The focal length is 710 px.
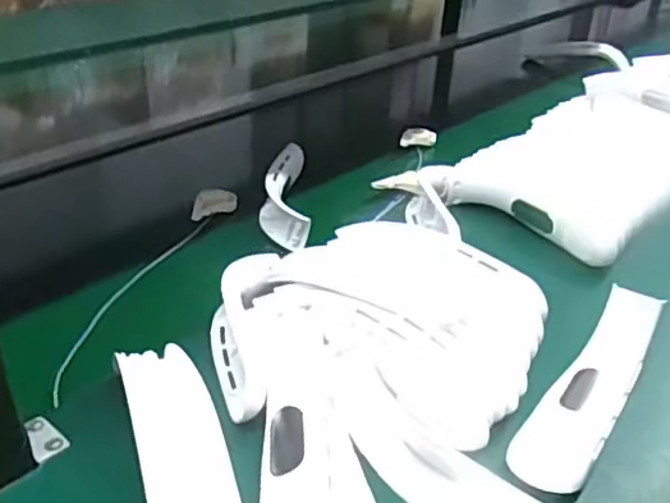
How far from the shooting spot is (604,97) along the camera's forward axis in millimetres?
1023

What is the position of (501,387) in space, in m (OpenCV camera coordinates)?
(0.118, 0.096, 0.508)

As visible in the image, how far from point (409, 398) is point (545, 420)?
97mm

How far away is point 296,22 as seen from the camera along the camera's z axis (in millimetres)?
2506

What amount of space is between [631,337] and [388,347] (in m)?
0.202

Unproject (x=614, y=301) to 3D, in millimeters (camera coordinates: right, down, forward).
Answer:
(226, 41, 588)

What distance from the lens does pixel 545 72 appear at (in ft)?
5.028

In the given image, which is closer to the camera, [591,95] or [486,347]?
[486,347]

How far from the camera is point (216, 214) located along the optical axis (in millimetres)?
792

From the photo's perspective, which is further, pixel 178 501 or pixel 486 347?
pixel 486 347

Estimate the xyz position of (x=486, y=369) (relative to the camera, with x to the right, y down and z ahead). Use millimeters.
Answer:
(108, 84, 511)

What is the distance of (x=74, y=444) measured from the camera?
478 millimetres

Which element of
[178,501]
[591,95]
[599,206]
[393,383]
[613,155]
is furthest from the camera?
[591,95]

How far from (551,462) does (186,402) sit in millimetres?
244

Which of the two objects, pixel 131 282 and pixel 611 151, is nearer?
pixel 131 282

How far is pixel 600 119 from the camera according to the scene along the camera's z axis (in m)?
0.986

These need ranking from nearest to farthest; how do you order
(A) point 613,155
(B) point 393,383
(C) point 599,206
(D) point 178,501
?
(D) point 178,501, (B) point 393,383, (C) point 599,206, (A) point 613,155

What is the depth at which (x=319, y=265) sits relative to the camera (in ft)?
2.023

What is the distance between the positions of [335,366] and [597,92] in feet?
2.344

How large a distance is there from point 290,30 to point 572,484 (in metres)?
2.277

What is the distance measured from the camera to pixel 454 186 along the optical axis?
812mm

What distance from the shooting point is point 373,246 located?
0.654 metres

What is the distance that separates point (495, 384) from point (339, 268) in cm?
17.3
